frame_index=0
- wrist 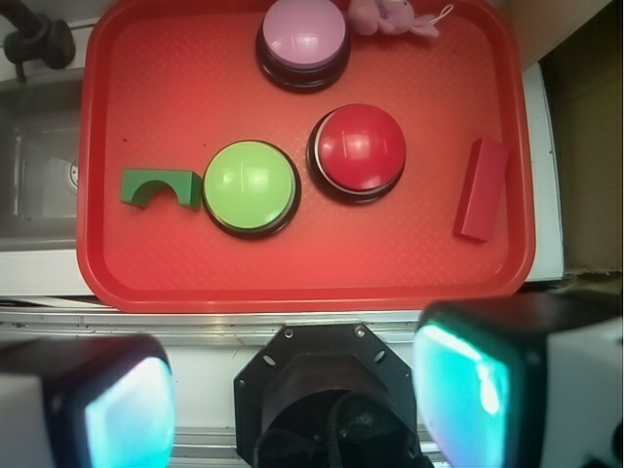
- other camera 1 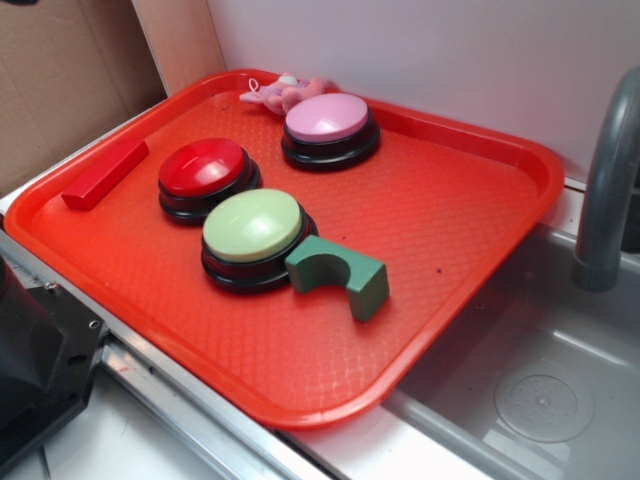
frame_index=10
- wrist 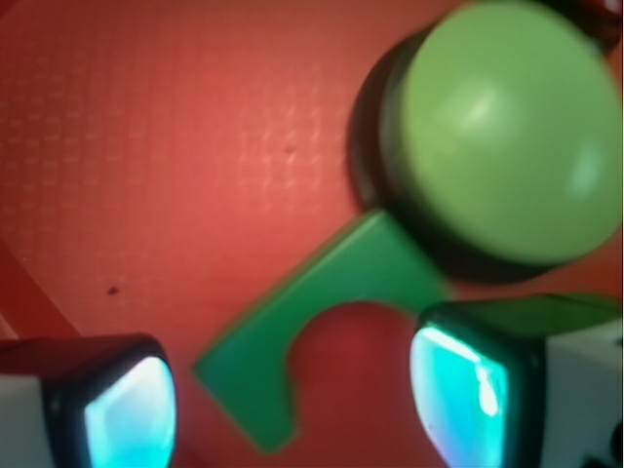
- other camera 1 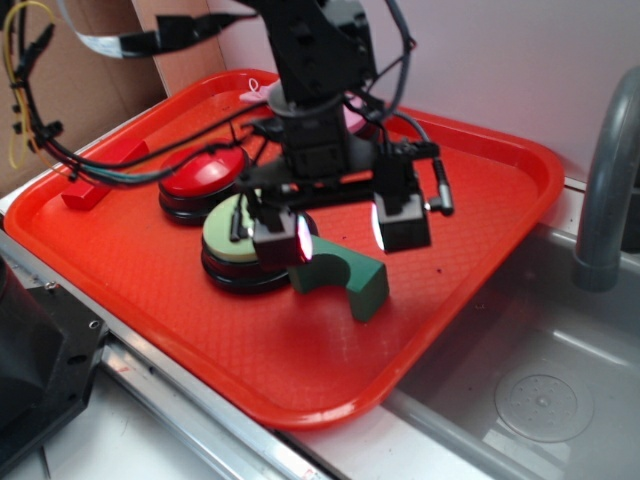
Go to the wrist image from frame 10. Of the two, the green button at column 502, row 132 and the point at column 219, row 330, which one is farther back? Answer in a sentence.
The point at column 219, row 330 is farther.
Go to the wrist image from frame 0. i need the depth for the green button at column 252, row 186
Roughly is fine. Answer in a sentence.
The green button at column 252, row 186 sits about 0.26 m away.
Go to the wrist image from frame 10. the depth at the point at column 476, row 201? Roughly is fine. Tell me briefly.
Depth: 0.07 m.
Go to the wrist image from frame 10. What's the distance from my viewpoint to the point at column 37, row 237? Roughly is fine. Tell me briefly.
Estimated at 0.11 m.
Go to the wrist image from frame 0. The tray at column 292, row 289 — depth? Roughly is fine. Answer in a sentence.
The depth is 0.29 m.
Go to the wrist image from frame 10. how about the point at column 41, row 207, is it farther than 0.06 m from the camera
Yep
